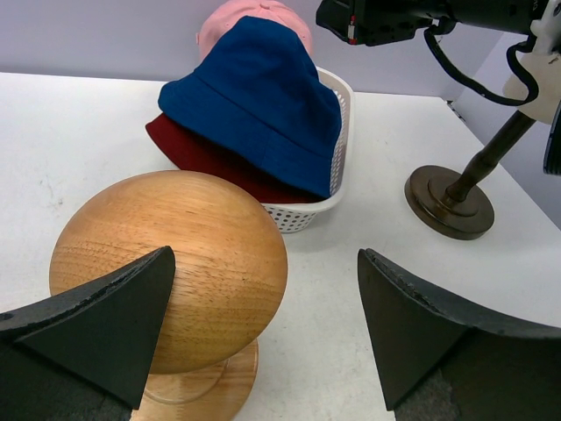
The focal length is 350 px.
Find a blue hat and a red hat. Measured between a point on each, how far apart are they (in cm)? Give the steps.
Blue hat: pixel (256, 98), depth ≈ 36.4 cm
Red hat: pixel (188, 149), depth ≈ 35.8 cm
Difference in the image plane ≈ 8.9 cm
Depth difference = 36.4 - 35.8 = 0.6 cm
Straight-line distance = sqrt(difference in the image plane^2 + depth difference^2) = sqrt(8.9^2 + 0.6^2) = 8.9 cm
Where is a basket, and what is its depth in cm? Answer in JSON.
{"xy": [293, 218], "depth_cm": 43.1}
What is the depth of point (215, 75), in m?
0.356
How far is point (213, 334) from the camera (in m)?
0.156
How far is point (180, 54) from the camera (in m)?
0.612
